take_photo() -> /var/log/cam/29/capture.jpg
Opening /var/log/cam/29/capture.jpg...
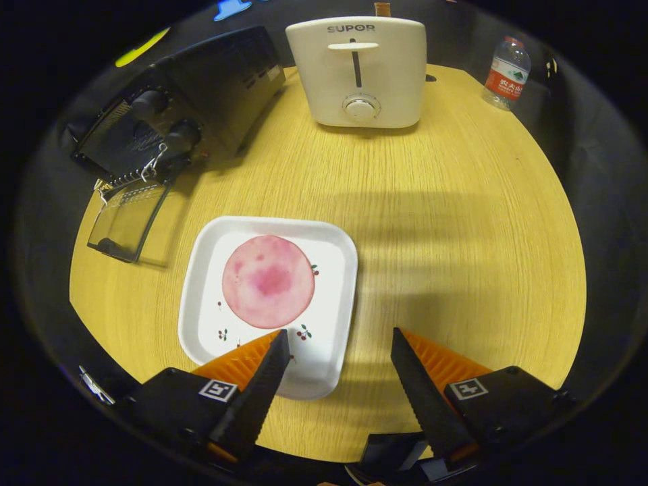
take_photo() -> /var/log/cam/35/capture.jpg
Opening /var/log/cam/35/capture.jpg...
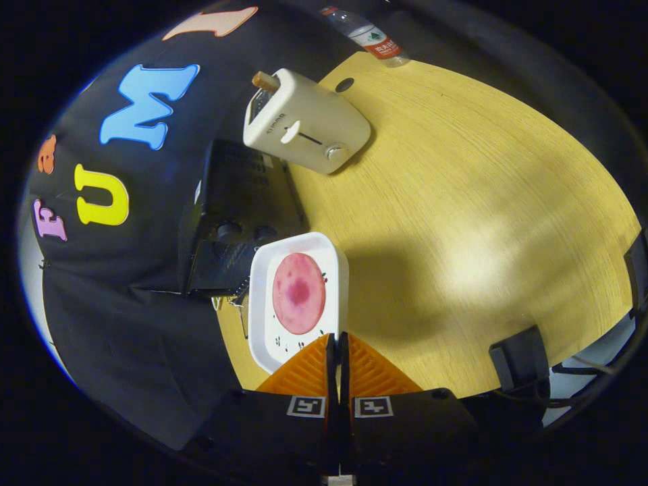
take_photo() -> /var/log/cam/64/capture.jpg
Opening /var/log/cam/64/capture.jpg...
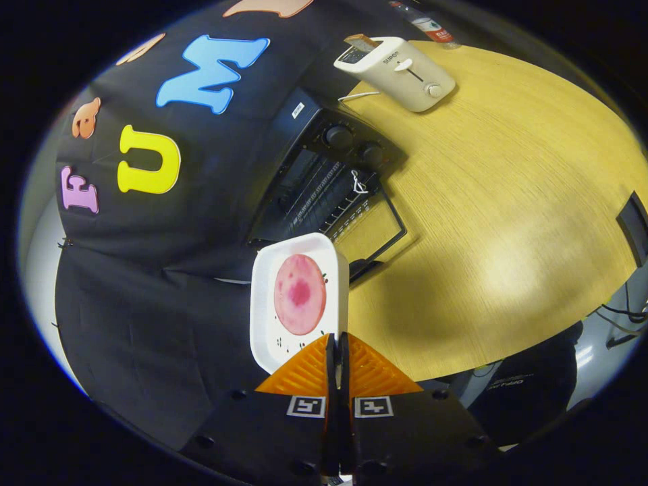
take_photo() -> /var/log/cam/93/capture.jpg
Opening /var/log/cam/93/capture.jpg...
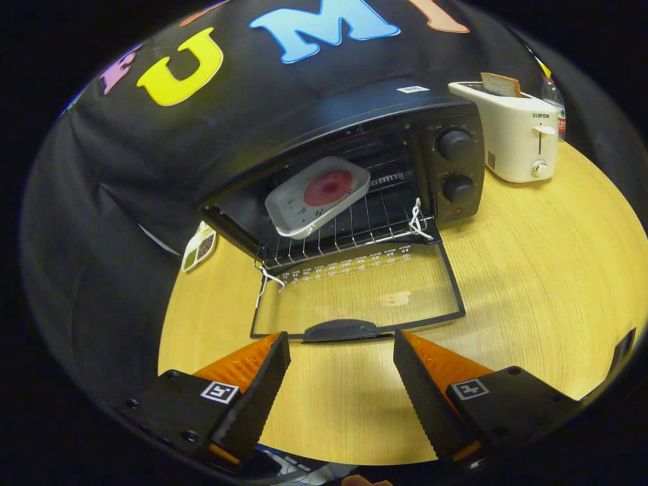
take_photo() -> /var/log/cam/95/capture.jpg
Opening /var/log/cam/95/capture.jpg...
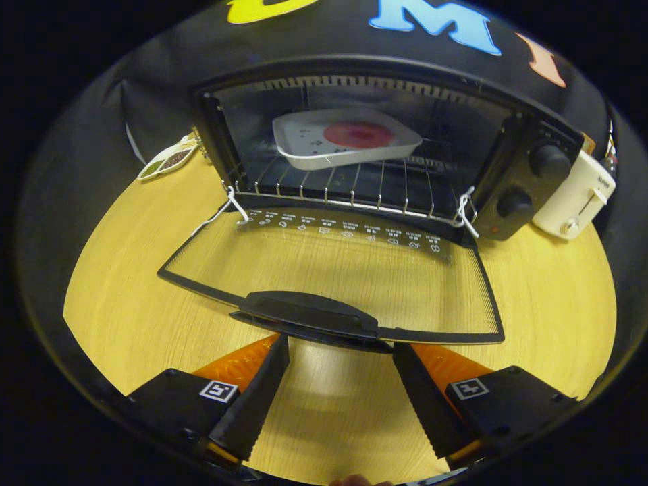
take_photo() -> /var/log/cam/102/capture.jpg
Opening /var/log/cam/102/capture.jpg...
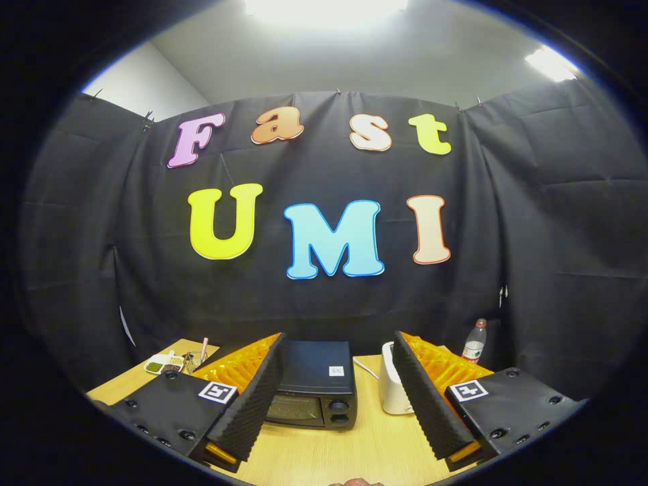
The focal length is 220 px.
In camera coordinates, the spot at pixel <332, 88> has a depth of 88 cm.
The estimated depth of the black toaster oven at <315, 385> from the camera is 30 cm.
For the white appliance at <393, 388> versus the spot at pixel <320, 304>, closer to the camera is the white appliance at <393, 388>.
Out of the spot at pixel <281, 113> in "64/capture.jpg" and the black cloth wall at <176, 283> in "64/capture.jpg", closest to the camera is the spot at pixel <281, 113> in "64/capture.jpg".
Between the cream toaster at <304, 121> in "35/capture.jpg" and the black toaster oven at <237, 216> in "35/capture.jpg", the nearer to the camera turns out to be the cream toaster.
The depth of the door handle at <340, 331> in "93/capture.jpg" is 23 cm.
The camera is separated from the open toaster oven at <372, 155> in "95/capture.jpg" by 20 cm.
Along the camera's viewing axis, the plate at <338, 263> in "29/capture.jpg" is 16 cm out.
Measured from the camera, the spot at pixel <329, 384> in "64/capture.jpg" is 8 cm away.
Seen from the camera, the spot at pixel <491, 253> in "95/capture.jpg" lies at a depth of 19 cm.
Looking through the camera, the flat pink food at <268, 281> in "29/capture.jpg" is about 16 cm away.
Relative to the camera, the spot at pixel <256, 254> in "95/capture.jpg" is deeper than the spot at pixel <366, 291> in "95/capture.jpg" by 3 cm.
